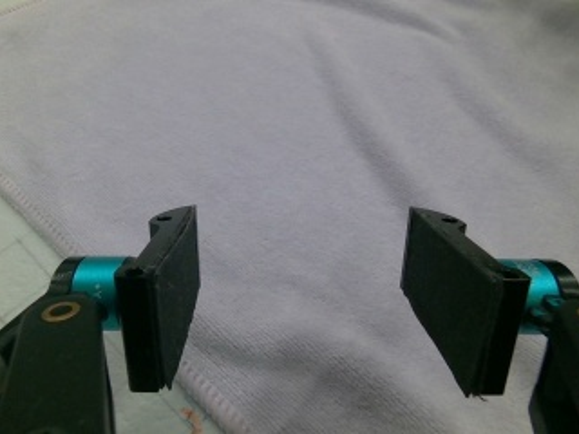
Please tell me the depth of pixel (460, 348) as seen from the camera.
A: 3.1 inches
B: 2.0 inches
A
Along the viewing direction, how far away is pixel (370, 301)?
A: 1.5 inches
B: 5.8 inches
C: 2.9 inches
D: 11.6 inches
B
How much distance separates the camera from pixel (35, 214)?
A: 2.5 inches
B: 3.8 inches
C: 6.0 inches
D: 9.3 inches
C
